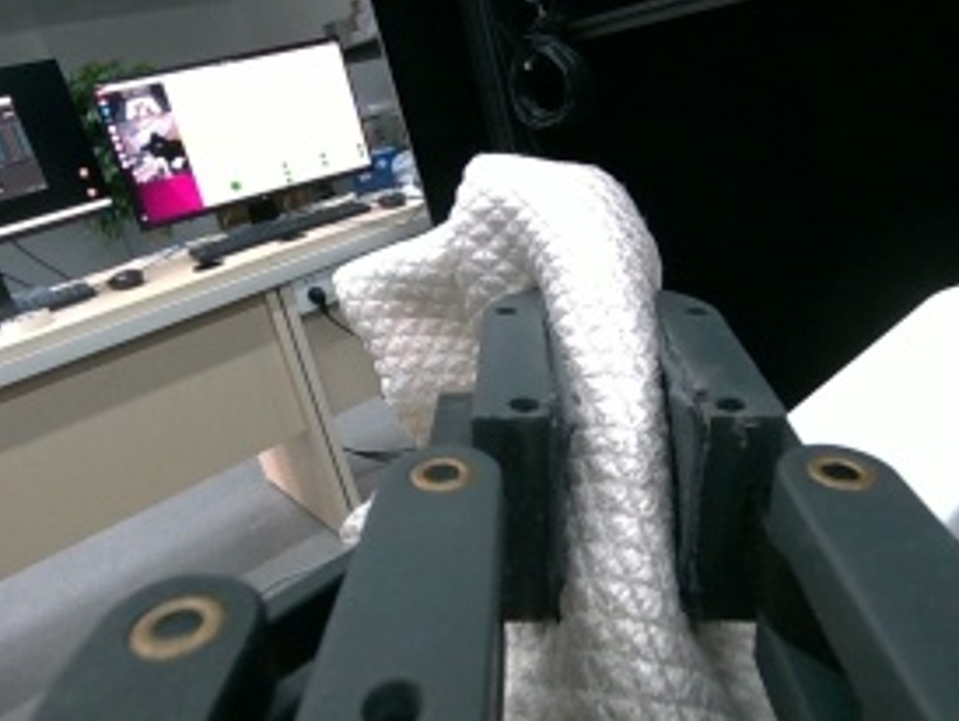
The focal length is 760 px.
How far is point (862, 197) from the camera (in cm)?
112.6
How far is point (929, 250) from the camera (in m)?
1.085
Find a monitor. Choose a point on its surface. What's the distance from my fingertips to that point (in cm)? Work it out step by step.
Where the fingertips would meet: at (598, 351), depth ≈ 11.4 cm
Monitor: at (232, 131), depth ≈ 188.6 cm
Forward = object depth - fingertip depth = 188.6 - 11.4 = 177.2 cm
Right of the fingertips ≈ -76.1 cm
Down from the fingertips ≈ -43.2 cm
Total distance = √(forward² + right² + down²) = √(177.2² + (-76.1)² + (-43.2)²) = 197.6 cm
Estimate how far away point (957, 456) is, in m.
0.100
